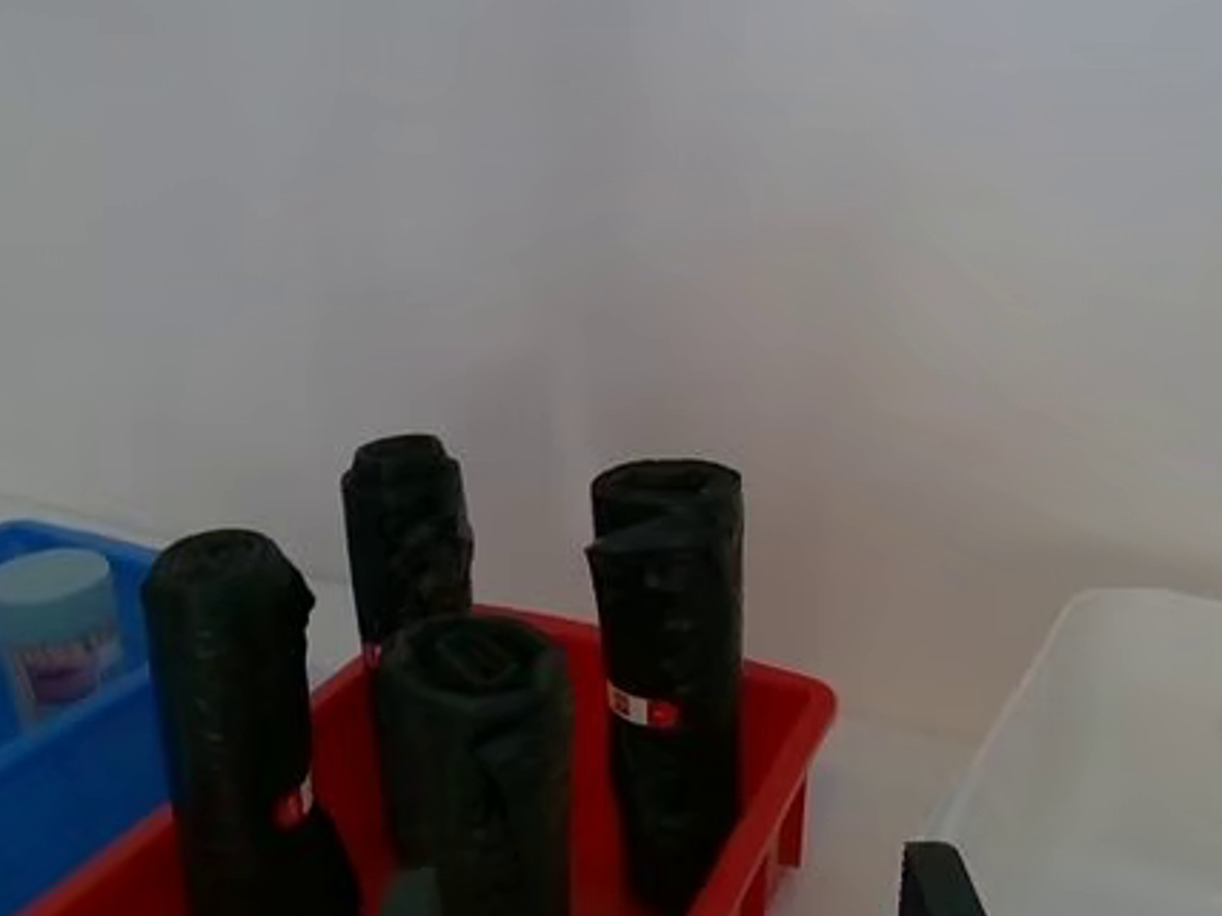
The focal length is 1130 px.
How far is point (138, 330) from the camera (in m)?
0.64
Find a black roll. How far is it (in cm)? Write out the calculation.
Pixel: (665, 559)
Edge pixels: (609, 690), (741, 691)
Span in pixels = √((741 - 609)² + (691 - 690)²) = 132 px
Actual span ≈ 4.3 cm
Distance = focal length × actual span / span in pixels = 1130 × 4.3 / 132 = 36.8 cm
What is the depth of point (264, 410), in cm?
62.4
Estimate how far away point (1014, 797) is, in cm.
35.6
